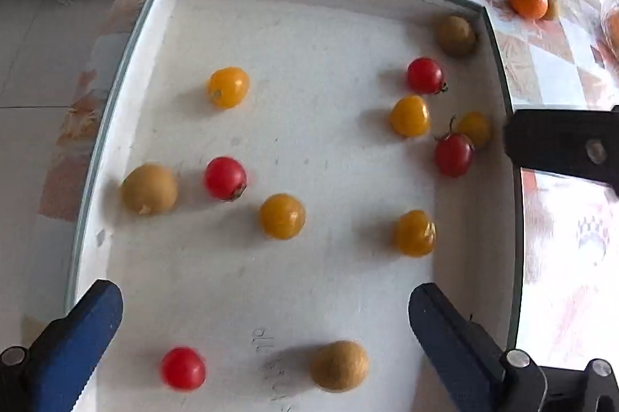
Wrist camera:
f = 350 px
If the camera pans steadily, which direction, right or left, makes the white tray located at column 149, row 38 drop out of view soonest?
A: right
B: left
A
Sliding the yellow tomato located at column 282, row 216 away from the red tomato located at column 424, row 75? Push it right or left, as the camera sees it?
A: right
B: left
B
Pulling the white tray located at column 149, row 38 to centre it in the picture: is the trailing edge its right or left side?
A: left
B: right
A
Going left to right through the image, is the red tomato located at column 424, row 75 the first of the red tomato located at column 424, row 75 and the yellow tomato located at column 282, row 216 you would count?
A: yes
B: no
B
